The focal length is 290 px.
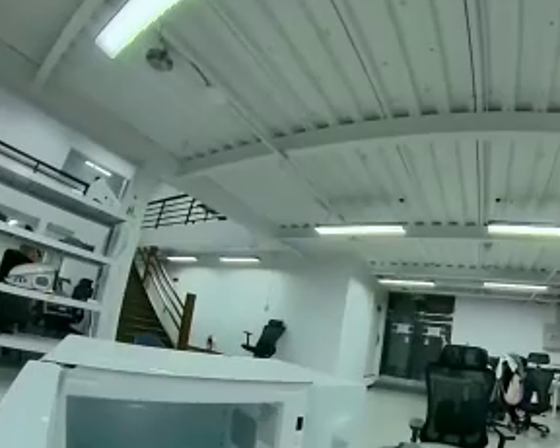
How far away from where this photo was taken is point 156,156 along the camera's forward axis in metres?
3.766

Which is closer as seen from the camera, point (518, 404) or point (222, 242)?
point (518, 404)

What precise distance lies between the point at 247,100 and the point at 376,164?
1381 millimetres

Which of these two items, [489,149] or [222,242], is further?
[222,242]

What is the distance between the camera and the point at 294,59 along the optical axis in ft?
7.201

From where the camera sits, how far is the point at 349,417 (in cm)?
39.9

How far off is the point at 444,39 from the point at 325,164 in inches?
73.09

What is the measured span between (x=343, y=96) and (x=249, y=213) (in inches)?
109.19

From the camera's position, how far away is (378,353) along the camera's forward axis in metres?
4.565

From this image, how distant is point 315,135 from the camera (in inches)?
110.90

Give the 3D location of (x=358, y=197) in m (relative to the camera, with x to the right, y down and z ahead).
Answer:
(0.987, -0.363, 3.785)

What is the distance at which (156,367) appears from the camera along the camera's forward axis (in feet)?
1.199

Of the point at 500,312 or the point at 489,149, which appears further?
the point at 500,312

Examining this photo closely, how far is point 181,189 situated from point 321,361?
319.9 centimetres

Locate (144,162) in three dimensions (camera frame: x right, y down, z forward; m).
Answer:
(-1.596, -0.742, 3.676)

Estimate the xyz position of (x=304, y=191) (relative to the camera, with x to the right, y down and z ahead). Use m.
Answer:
(0.304, -0.420, 3.965)

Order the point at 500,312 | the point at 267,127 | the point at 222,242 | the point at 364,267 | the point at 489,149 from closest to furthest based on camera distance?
the point at 489,149 → the point at 267,127 → the point at 500,312 → the point at 364,267 → the point at 222,242

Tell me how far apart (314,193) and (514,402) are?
12.674ft

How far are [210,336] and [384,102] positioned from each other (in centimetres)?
489.3

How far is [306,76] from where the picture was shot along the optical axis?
2.314 metres

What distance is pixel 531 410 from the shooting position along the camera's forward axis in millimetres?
2221

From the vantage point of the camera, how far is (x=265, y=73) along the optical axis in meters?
2.398

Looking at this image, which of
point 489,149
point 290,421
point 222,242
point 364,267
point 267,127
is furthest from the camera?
point 222,242
